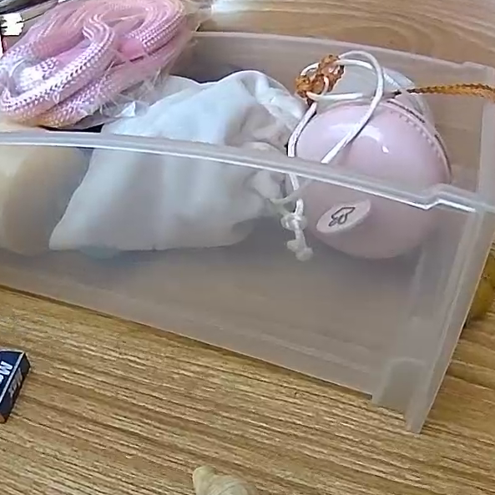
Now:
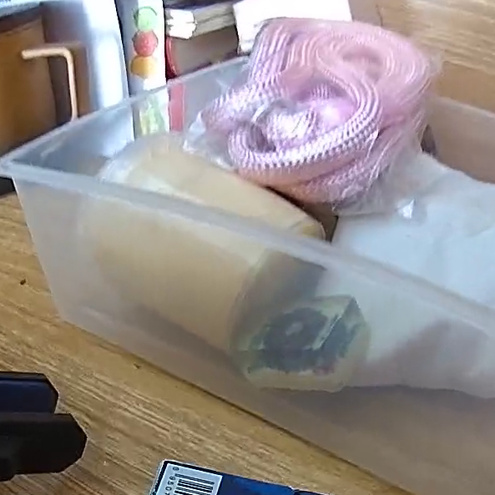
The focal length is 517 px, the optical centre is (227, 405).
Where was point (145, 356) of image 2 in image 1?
out of view
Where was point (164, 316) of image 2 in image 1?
out of view
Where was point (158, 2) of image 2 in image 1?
out of view
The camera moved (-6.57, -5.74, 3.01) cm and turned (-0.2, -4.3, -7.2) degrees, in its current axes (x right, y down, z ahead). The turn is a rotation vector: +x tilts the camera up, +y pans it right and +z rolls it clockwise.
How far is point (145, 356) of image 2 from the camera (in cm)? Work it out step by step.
Same point in image 1: out of view, so can't triangulate
Estimated depth ≈ 18.6 cm
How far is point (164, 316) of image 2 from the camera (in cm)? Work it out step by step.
Same point in image 1: out of view, so can't triangulate
Estimated depth ≈ 16.1 cm
